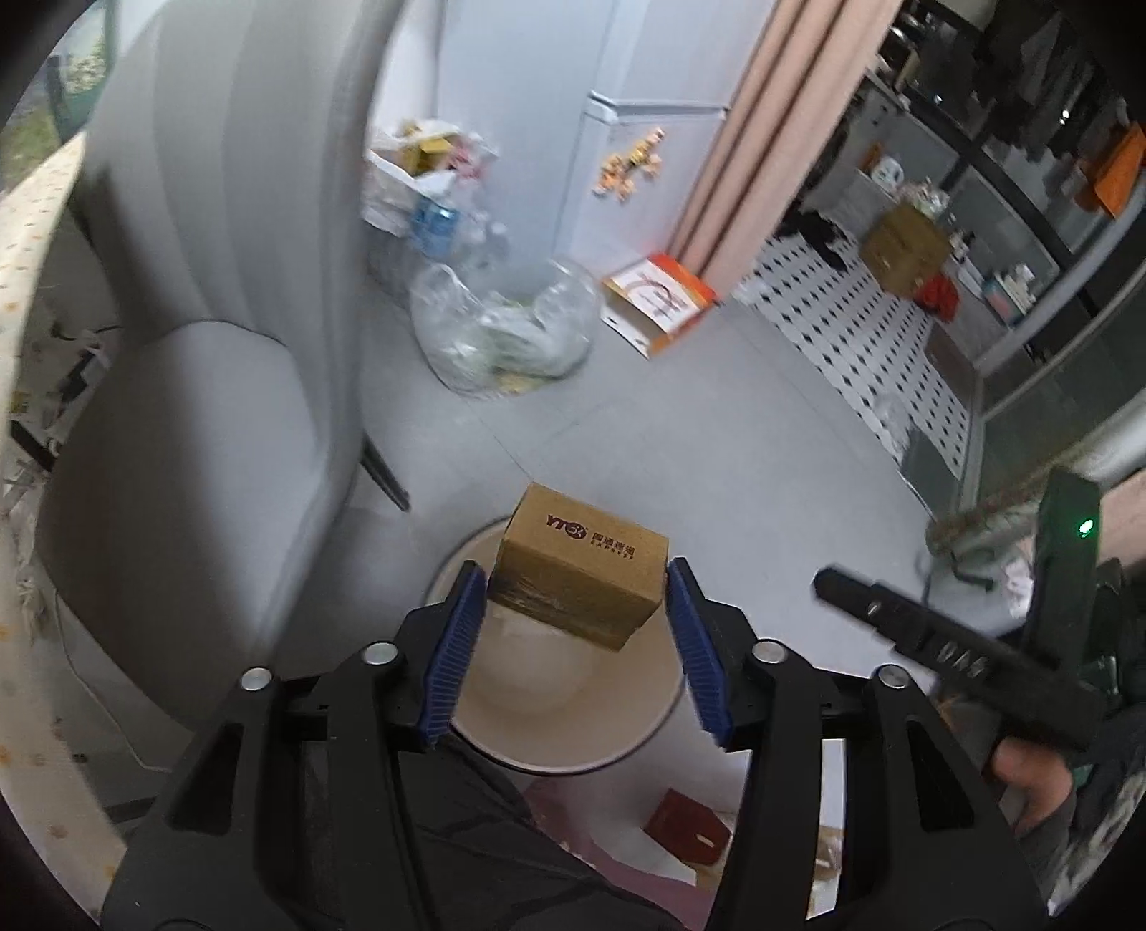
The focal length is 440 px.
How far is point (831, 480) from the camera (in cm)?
104.6
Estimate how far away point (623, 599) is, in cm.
11.5
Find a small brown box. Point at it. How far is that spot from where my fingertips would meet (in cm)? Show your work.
Where the fingertips would meet: pixel (572, 573), depth: about 13.1 cm
Small brown box: pixel (574, 567), depth: about 11.3 cm
Forward = object depth - fingertip depth = 11.3 - 13.1 = -1.8 cm
Right of the fingertips: about 0.1 cm
Down from the fingertips: about -0.6 cm
Straight-line distance = sqrt(forward^2 + right^2 + down^2) = sqrt((-1.8)^2 + 0.1^2 + (-0.6)^2) = 1.9 cm
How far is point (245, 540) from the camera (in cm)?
30.5
